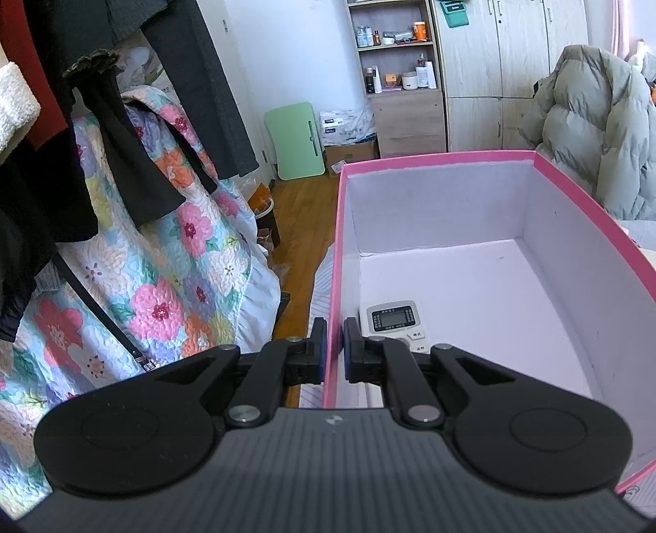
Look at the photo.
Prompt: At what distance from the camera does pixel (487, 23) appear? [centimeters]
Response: About 122.2 centimeters

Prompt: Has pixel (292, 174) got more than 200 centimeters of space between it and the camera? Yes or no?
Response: Yes

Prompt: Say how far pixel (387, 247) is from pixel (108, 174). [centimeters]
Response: About 67.3 centimeters

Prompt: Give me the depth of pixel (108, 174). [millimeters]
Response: About 574 millimeters

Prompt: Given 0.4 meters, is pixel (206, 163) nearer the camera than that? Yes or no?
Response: No

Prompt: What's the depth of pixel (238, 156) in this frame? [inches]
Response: About 29.7 inches

